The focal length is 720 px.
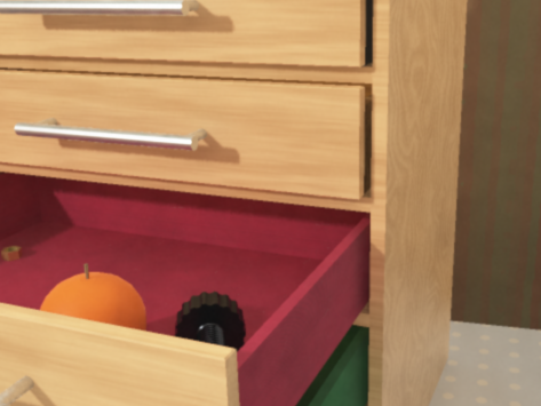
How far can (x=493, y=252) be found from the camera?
45.72 inches

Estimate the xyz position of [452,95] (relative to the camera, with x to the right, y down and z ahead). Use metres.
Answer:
(0.186, -0.110, 0.735)

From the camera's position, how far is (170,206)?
2.366 ft

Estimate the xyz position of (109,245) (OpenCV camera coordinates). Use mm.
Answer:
(-159, 42, 722)

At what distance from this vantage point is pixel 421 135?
622mm

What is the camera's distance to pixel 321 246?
2.180 ft

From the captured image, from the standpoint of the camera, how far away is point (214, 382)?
359mm

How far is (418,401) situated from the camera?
735mm

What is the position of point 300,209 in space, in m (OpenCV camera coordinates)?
(0.027, 0.006, 0.662)

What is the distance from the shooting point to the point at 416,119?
60.0cm

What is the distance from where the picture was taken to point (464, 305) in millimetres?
1205

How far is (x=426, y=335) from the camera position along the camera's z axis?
2.421 feet
